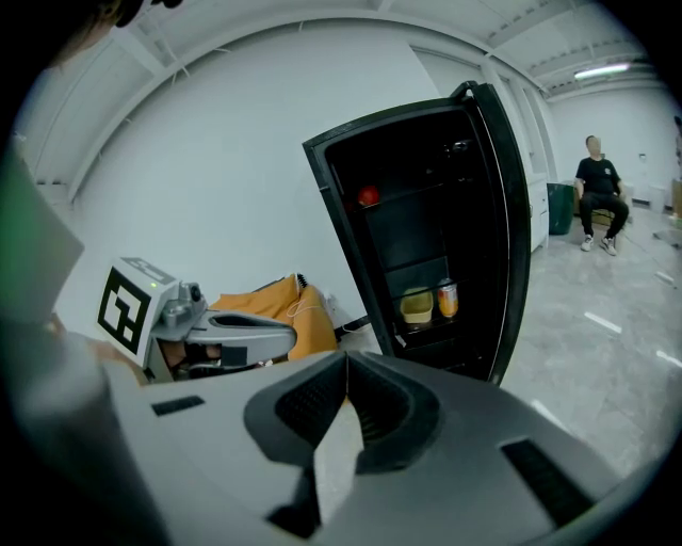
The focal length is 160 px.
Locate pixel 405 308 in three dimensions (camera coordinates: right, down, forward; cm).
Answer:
(22.4, 13.4, 55.5)

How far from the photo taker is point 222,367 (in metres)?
0.105

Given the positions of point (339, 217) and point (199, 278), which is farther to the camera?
point (199, 278)

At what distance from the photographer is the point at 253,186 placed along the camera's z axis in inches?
33.36

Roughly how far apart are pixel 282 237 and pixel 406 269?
75.2cm

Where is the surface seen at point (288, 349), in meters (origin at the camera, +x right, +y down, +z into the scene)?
(-0.053, 0.075, 0.142)

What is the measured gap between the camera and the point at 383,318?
15.57 inches

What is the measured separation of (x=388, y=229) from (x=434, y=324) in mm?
379

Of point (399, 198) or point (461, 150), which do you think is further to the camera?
point (399, 198)

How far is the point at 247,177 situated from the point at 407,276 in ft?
3.498

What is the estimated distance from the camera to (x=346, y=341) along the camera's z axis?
1.212 metres

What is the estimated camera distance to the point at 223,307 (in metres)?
0.858

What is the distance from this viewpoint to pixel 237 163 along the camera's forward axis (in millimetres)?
789

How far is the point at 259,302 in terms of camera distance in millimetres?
883

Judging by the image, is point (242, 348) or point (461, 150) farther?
point (461, 150)

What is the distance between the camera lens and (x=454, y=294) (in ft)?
1.443

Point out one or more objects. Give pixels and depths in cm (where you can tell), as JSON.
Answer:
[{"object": "person", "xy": [599, 191]}, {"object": "container", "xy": [418, 307], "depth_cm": 53.9}, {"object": "can", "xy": [447, 299], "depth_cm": 45.3}]

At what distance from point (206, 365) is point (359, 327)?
1.287 m
